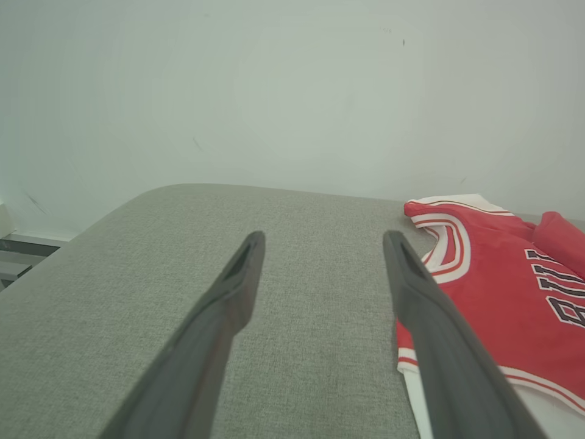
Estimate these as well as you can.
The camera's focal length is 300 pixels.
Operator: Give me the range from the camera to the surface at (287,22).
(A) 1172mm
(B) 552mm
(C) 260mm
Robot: (B) 552mm
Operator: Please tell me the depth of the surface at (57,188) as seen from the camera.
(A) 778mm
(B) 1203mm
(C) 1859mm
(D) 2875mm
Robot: (A) 778mm
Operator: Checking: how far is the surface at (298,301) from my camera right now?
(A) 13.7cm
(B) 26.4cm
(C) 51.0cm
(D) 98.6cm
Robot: (B) 26.4cm
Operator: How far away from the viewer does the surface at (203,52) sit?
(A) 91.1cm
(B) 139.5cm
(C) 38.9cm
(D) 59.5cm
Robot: (D) 59.5cm
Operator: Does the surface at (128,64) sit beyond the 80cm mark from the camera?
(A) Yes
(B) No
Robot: (B) No
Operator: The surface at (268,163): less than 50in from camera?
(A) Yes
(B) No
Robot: (A) Yes
